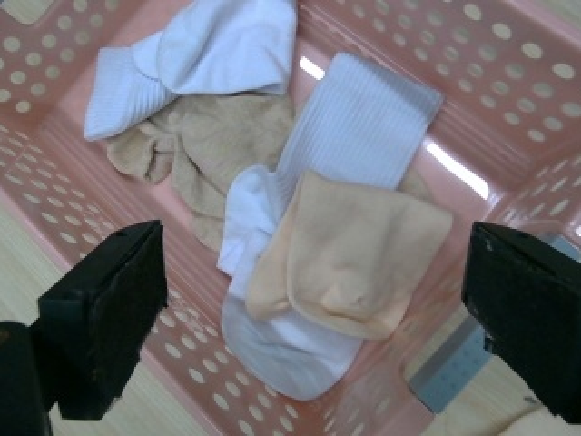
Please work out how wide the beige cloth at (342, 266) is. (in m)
It's about 0.081 m across.
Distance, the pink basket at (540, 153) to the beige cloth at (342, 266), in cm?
About 12.4 cm apart.
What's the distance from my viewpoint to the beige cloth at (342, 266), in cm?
The depth is 19.7 cm.
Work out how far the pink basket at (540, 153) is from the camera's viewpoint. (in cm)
21.0 cm.
